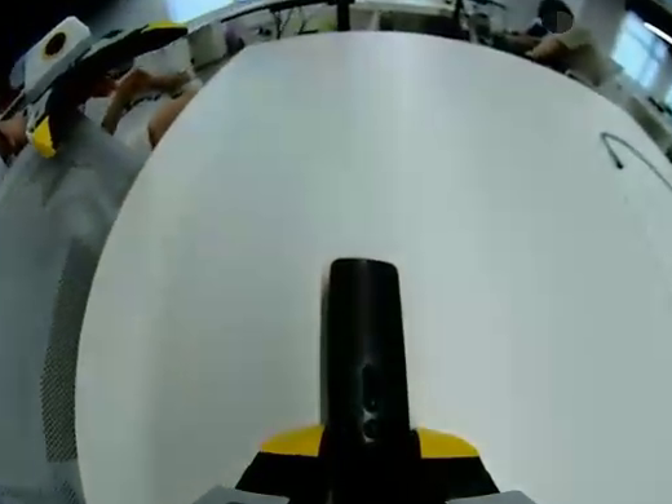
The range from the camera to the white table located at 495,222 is 0.17 meters.
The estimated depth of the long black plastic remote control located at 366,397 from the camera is 0.10 meters.
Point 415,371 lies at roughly 0.13 meters from the camera.
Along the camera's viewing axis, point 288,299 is 0.15 meters out.
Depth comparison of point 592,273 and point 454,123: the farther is point 454,123.
